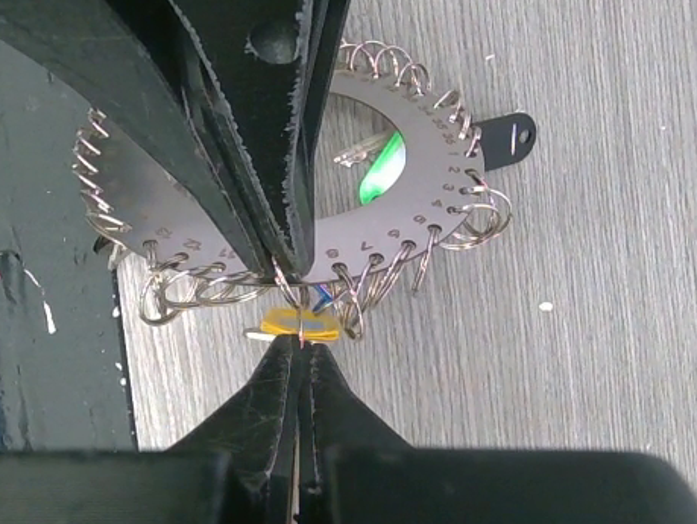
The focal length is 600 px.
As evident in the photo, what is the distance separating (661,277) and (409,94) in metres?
0.145

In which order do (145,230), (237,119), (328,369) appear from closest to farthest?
(237,119), (328,369), (145,230)

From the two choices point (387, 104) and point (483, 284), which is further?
point (483, 284)

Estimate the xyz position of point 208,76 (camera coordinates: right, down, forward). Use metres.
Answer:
(-0.021, -0.028, 0.088)

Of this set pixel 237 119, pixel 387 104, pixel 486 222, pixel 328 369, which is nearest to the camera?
pixel 237 119

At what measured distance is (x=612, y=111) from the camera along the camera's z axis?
27.4 centimetres

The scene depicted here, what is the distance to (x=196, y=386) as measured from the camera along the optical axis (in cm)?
25.8

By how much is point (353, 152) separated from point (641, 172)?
0.429 feet

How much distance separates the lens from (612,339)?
276 millimetres

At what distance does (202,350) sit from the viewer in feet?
0.848

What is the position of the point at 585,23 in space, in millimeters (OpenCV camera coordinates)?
(105, -106, 272)

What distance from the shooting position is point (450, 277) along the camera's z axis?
26.9cm

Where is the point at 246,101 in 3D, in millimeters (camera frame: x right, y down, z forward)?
(-16, -24, 91)

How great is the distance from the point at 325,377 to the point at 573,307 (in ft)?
0.634

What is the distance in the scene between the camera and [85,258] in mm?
253

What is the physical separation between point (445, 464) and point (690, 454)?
0.300 meters

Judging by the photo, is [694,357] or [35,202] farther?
[694,357]

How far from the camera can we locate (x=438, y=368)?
10.58 inches

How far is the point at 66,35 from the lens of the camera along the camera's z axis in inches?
3.02

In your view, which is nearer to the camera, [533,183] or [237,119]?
[237,119]

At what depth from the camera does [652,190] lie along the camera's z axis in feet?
0.907

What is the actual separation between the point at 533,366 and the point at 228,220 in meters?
0.192

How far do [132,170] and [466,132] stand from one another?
0.379ft
